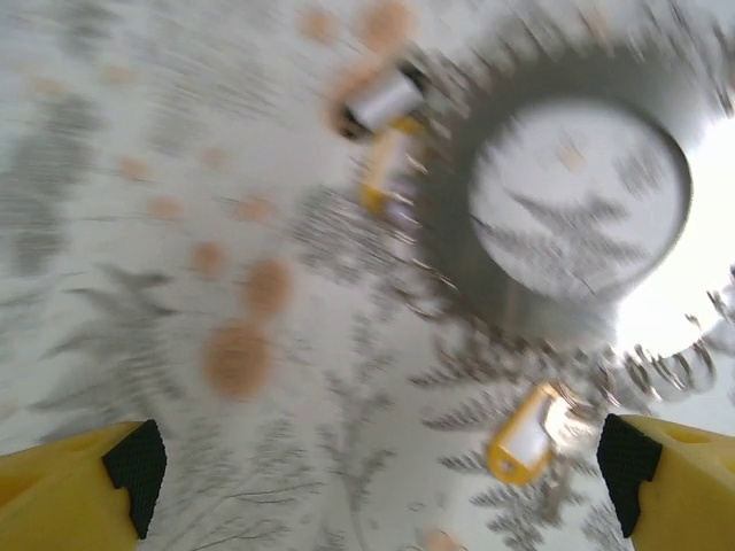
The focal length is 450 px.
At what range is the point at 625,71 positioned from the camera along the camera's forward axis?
0.634ft

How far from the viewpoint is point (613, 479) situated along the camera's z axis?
0.090 metres

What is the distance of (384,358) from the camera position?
210 mm

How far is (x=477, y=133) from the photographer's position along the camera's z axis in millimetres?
209

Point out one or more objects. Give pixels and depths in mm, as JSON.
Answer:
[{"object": "yellow key", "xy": [523, 434], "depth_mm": 190}]

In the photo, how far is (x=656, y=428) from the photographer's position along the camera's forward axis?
0.266ft

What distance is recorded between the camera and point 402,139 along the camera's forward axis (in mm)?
218

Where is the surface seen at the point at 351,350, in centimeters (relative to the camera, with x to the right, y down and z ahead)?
(-0.9, 3.6, 21.5)

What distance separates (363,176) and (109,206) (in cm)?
15.8

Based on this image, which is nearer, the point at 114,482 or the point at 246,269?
the point at 114,482

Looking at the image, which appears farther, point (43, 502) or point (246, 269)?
point (246, 269)

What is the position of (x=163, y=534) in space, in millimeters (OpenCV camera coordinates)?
(-110, 136, 234)

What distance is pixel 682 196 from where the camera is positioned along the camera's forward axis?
183 mm

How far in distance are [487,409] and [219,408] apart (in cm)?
13.5

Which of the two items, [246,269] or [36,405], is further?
[36,405]

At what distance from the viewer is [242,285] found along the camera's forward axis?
9.24 inches

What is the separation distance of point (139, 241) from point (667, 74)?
0.907ft

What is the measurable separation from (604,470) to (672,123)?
16.0 cm
